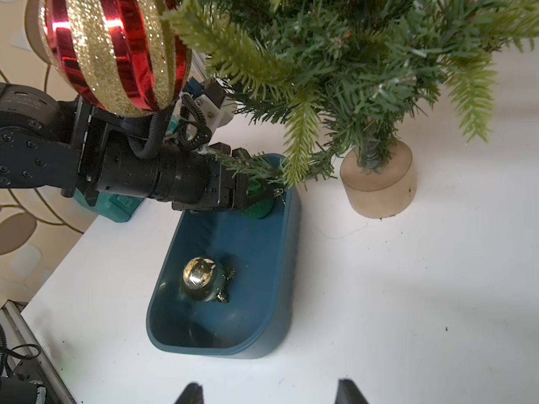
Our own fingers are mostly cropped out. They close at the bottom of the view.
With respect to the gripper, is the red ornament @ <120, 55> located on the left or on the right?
Going by the photo, left.
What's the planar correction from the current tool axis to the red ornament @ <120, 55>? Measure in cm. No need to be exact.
Go 8 centimetres to the left and 10 centimetres up.
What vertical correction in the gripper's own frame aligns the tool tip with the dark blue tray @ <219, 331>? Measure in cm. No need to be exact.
Shift 18 centimetres down.
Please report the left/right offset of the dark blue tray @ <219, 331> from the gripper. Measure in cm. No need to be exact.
Maybe 6 centimetres to the left.
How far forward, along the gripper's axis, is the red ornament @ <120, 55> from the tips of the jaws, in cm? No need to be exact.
Roughly 11 centimetres.
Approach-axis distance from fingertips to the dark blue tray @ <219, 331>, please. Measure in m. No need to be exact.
About 0.21 metres along the axis.
